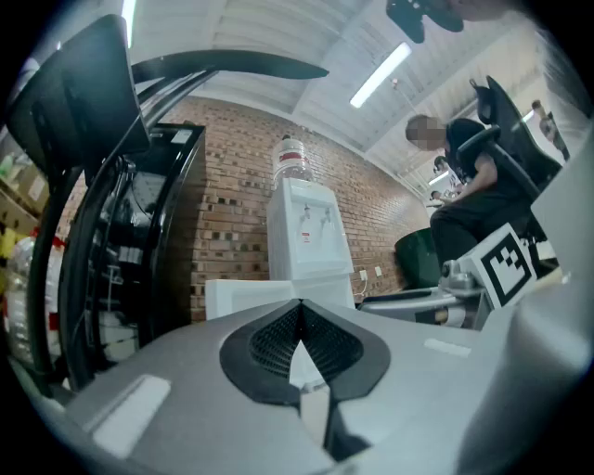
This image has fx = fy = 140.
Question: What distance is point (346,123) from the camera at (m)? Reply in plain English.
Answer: 2.078 metres, roughly.

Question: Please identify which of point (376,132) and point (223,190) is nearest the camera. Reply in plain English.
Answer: Point (223,190) is in front.

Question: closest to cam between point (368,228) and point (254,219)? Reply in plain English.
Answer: Point (254,219) is closest.

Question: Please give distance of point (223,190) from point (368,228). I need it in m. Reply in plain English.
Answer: Roughly 1.470 metres.

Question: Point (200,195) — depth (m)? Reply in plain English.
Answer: It's about 0.656 metres away.

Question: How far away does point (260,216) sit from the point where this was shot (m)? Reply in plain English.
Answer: It's roughly 0.904 metres from the lens.

